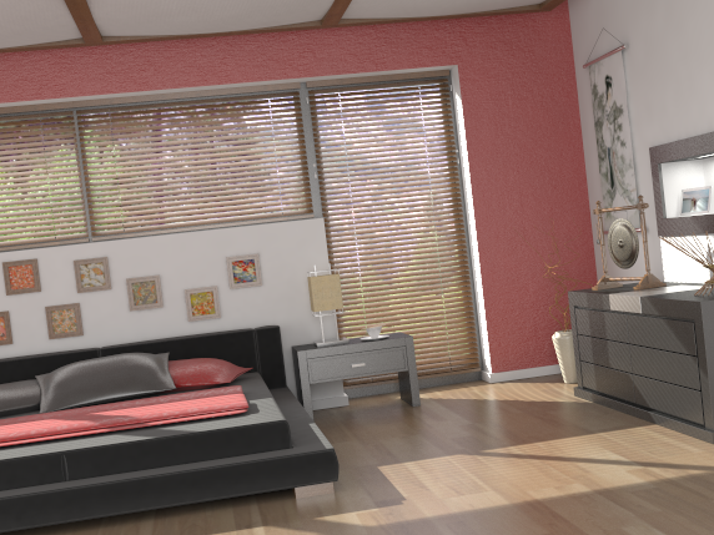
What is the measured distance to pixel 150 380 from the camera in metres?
6.06

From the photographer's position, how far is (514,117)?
287 inches

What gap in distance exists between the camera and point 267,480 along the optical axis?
4.50 meters

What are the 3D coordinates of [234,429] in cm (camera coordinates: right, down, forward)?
(-51, 68, 465)

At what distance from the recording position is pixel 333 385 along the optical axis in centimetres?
702

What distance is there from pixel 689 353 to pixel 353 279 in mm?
2954

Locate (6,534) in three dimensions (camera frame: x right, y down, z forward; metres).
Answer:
(-1.42, 1.09, 4.55)

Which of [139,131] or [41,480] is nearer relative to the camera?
[41,480]

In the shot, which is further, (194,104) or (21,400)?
(194,104)

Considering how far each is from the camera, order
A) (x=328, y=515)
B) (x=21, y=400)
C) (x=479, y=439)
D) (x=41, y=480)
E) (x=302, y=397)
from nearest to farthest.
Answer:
(x=328, y=515), (x=41, y=480), (x=479, y=439), (x=21, y=400), (x=302, y=397)

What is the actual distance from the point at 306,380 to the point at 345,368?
241mm

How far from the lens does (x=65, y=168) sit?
7.05m

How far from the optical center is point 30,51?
269 inches

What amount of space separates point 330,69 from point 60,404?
270cm

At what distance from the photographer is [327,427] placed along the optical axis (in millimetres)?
6269

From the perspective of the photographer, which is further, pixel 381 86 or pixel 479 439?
pixel 381 86

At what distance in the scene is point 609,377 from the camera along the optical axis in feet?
19.0

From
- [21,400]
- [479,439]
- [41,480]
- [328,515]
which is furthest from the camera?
[21,400]

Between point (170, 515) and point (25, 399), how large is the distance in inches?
72.6

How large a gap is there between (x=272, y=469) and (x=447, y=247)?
321 cm

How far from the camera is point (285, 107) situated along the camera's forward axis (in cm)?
731

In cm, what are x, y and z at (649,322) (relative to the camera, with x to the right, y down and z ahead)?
(138, 26, 517)

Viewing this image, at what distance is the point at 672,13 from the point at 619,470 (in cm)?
269
